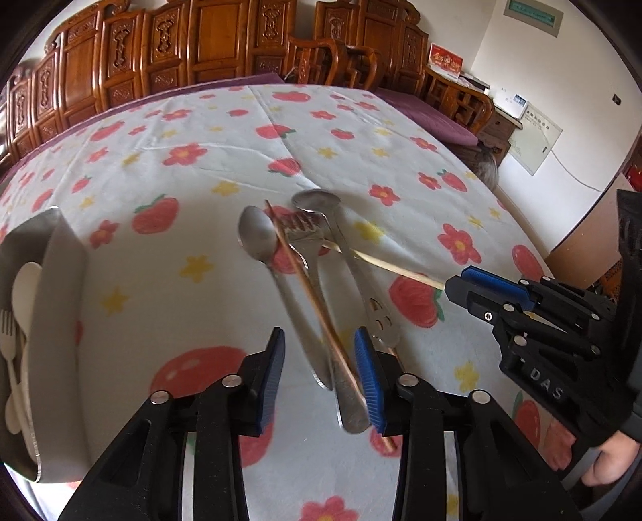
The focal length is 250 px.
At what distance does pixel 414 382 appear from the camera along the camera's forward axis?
76 mm

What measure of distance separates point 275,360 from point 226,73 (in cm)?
121.1

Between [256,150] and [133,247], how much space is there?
17.8cm

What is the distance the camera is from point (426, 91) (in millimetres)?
1069

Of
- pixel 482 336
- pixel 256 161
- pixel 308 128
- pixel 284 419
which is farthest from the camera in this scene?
pixel 308 128

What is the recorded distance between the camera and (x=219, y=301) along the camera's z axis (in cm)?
15.5

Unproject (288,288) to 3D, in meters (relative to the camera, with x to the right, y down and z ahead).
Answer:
(-0.022, 0.011, 0.170)

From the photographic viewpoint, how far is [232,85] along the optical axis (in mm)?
708

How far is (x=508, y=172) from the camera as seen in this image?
4.047 ft

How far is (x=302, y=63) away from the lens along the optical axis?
682mm

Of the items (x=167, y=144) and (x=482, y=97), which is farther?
(x=482, y=97)

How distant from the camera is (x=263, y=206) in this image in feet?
0.689

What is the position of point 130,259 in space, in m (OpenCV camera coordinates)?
(-0.154, -0.010, 0.156)

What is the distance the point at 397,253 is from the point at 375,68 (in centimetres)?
68.0

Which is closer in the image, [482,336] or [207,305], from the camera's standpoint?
[207,305]

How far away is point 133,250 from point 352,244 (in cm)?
18.7

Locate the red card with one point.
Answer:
(445, 61)

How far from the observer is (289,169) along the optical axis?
0.811 feet
